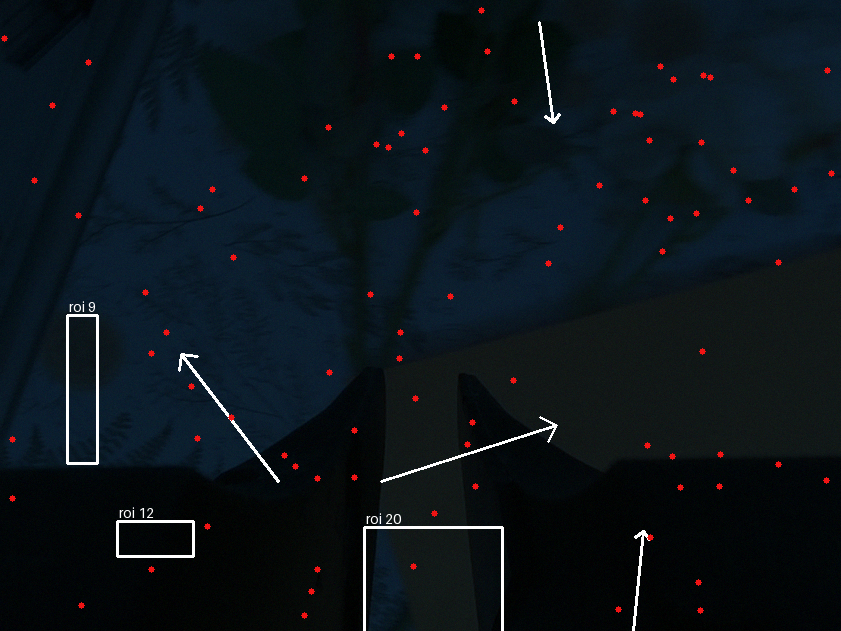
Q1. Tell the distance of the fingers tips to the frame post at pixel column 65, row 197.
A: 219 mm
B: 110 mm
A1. A: 219 mm

